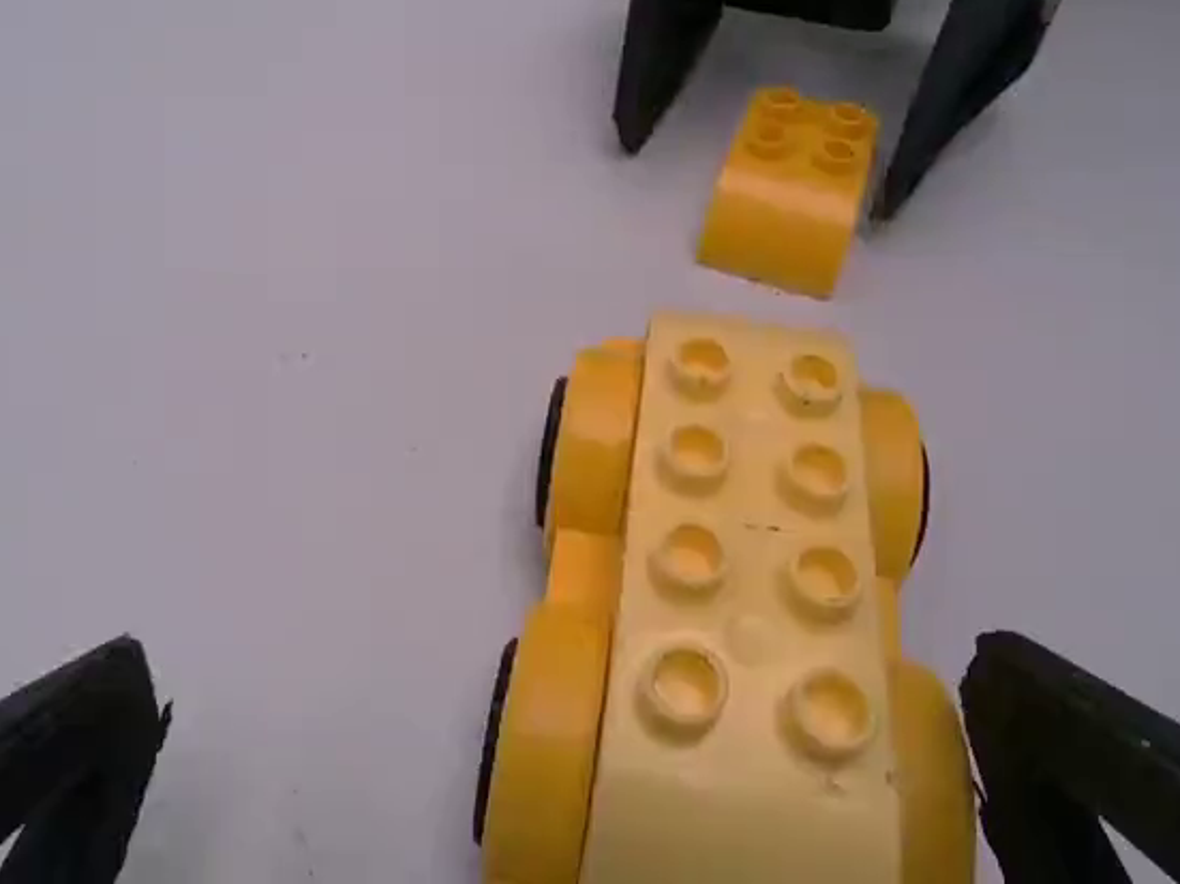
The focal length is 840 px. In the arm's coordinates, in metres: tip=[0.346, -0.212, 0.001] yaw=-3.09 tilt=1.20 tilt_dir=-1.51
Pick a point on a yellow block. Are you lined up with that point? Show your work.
Yellow block: pixel (795, 172)
Going straight down, the gripper lands at: (565, 702)
Error right in the image ≈ 0.053 m
Error up in the image ≈ 0.124 m
Image right, in the arm's axes = (cos(yaw), sin(yaw)) = (cos(-3.09), sin(-3.09)) = (-0.999, -0.052)
Image up, in the arm's axes = (-sin(yaw), cos(yaw)) = (0.052, -0.999)
Move = error right * image right + error up * image up = 0.053 * (-0.999, -0.052) + 0.124 * (0.052, -0.999) = (-0.046, -0.127) m
New position = tip + move = (0.346, -0.212) + (-0.046, -0.127) = (0.300, -0.339) m
Distance to move = sqrt((-0.046)^2 + (-0.127)^2) = 0.135 m
Lined up (within 0.02 m)? 0.135 >= 0.02, so no
